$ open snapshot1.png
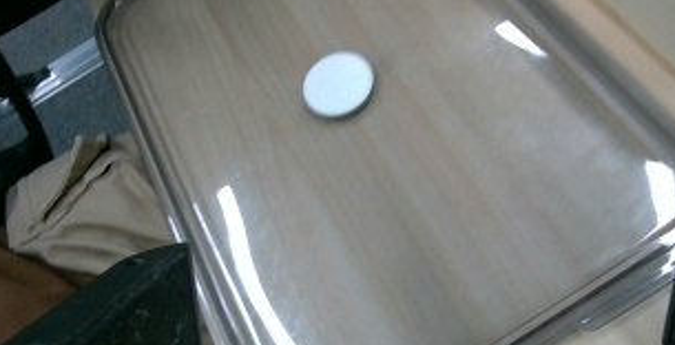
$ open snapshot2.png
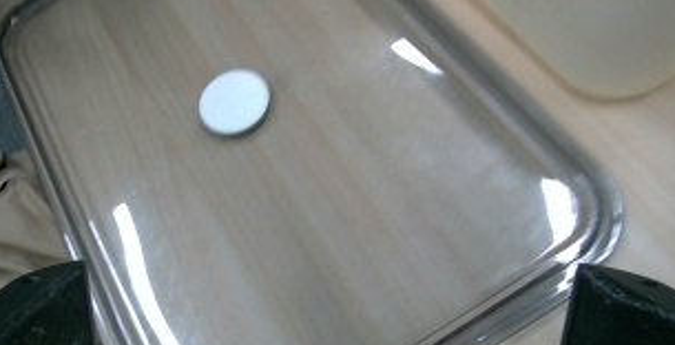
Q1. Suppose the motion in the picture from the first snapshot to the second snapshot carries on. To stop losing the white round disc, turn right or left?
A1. Left

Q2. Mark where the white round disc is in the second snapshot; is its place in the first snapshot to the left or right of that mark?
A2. Right

